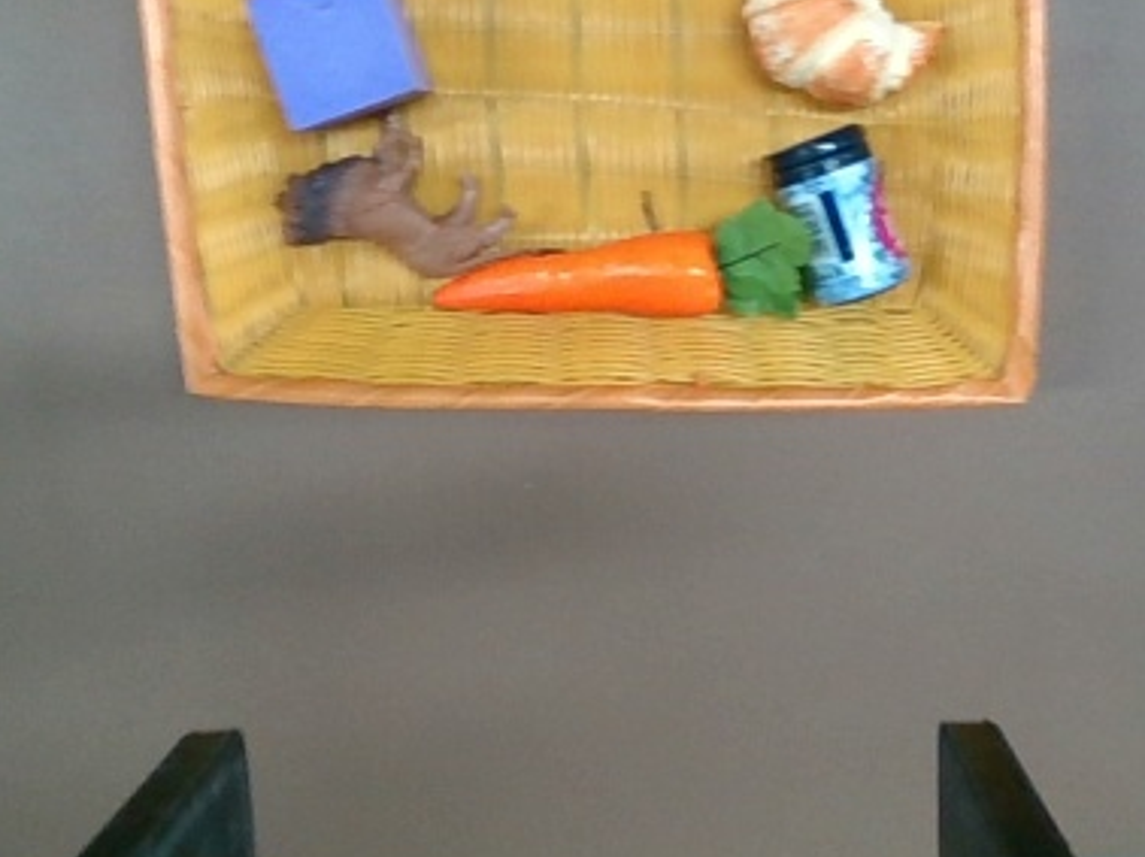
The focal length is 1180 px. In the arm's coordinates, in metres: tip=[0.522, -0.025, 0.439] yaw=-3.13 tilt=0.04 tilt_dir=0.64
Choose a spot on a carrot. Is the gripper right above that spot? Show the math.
Carrot: at (658, 274)
Spot straight below the gripper: (674, 319)
Error right in the image ≈ -0.007 m
Error up in the image ≈ 0.023 m
Image right, in the arm's axes = (cos(yaw), sin(yaw)) = (cos(-3.13), sin(-3.13)) = (-1.000, -0.012)
Image up, in the arm's axes = (-sin(yaw), cos(yaw)) = (0.012, -1.000)
Move = error right · image right + error up · image up = -0.007 · (-1.000, -0.012) + 0.023 · (0.012, -1.000) = (0.007, -0.023) m
Target = tip + move = (0.522, -0.025) + (0.007, -0.023) = (0.529, -0.048) m
Distance to move = √(0.007² + (-0.023)²) = 0.024 m
Lined up (within 0.02 m)? 0.024 ≥ 0.02, so no
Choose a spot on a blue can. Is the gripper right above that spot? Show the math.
Blue can: at (828, 177)
Spot straight below the gripper: (674, 319)
Error right in the image ≈ 0.074 m
Error up in the image ≈ 0.068 m
Image right, in the arm's axes = (cos(yaw), sin(yaw)) = (cos(-3.13), sin(-3.13)) = (-1.000, -0.012)
Image up, in the arm's axes = (-sin(yaw), cos(yaw)) = (0.012, -1.000)
Move = error right · image right + error up · image up = 0.074 · (-1.000, -0.012) + 0.068 · (0.012, -1.000) = (-0.073, -0.069) m
Target = tip + move = (0.522, -0.025) + (-0.073, -0.069) = (0.449, -0.094) m
Distance to move = √((-0.073)² + (-0.069)²) = 0.100 m
Lined up (within 0.02 m)? 0.100 ≥ 0.02, so no
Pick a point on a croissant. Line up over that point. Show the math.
Croissant: at (828, 37)
Spot straight below the gripper: (674, 319)
Error right in the image ≈ 0.074 m
Error up in the image ≈ 0.132 m
Image right, in the arm's axes = (cos(yaw), sin(yaw)) = (cos(-3.13), sin(-3.13)) = (-1.000, -0.012)
Image up, in the arm's axes = (-sin(yaw), cos(yaw)) = (0.012, -1.000)
Move = error right · image right + error up · image up = 0.074 · (-1.000, -0.012) + 0.132 · (0.012, -1.000) = (-0.072, -0.133) m
Target = tip + move = (0.522, -0.025) + (-0.072, -0.133) = (0.450, -0.158) m
Distance to move = √((-0.072)² + (-0.133)²) = 0.151 m
Lined up already (within 0.02 m)? 0.151 ≥ 0.02, so no
